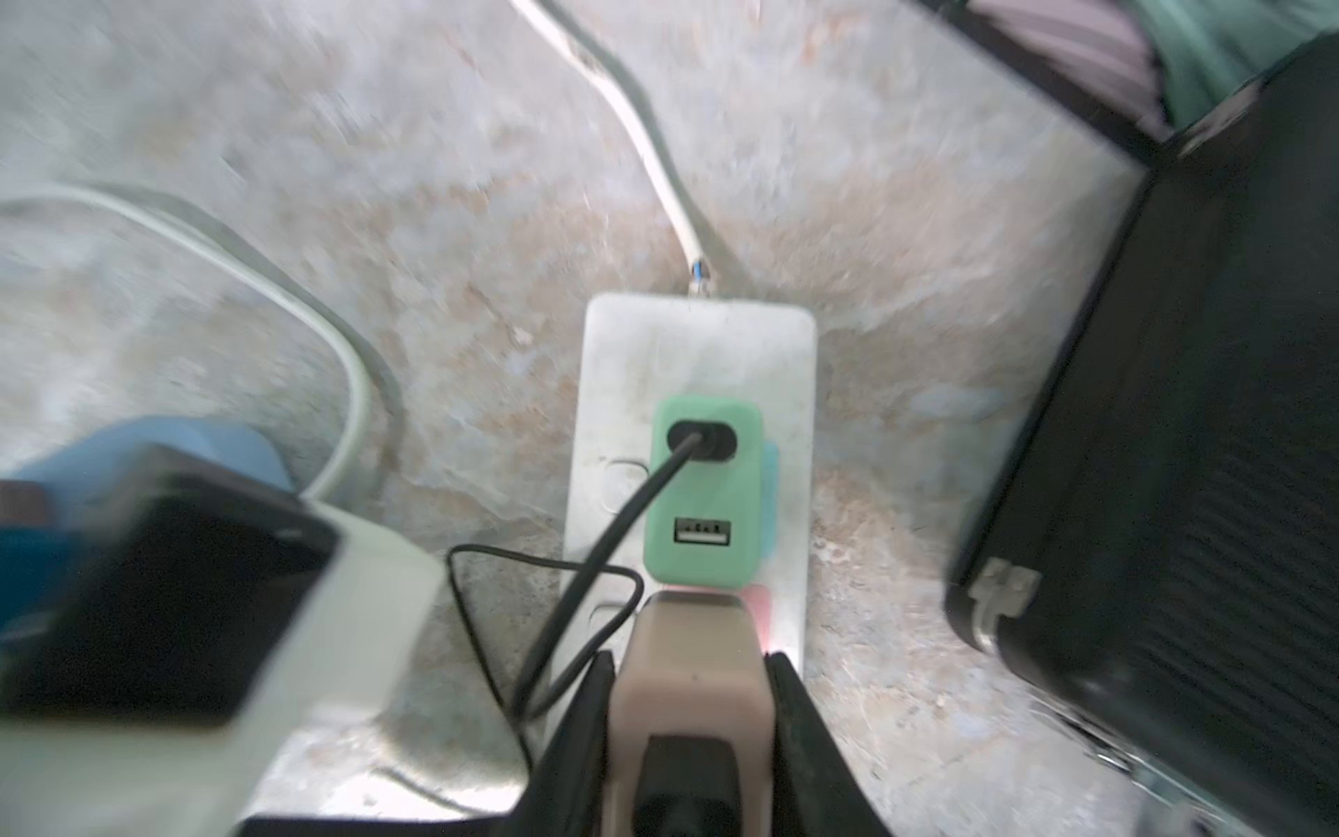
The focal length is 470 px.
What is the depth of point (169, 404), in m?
0.177
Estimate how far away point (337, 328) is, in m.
0.182
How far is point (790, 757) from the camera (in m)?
0.069
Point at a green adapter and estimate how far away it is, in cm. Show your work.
Pixel: (704, 515)
Edge pixels: (663, 488), (761, 495)
Size in the image = √((761 - 663)² + (495 - 488)²) = 98 px
True size ≈ 2.1 cm
Distance = focal length · true size / size in the image = 470 · 2.1 / 98 = 10.1 cm
